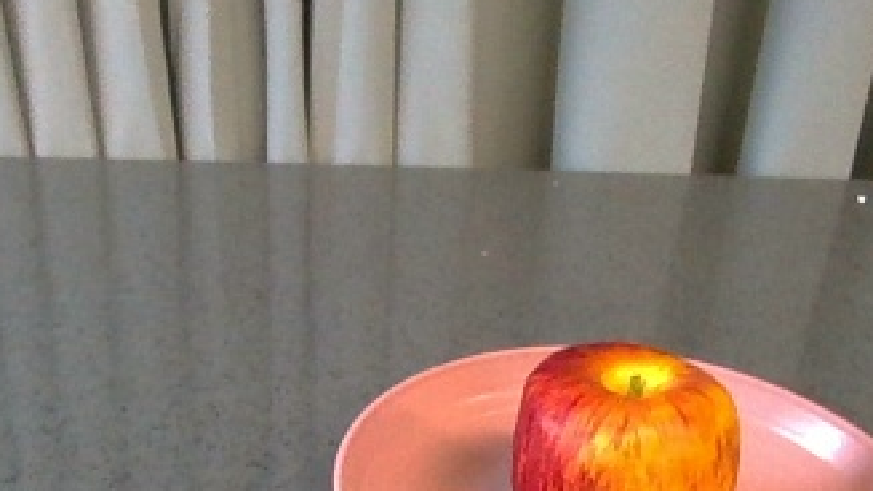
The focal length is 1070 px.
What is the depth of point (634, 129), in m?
0.718
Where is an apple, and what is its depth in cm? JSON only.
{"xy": [623, 430], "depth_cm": 30.8}
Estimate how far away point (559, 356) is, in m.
0.348
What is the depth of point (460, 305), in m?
0.539
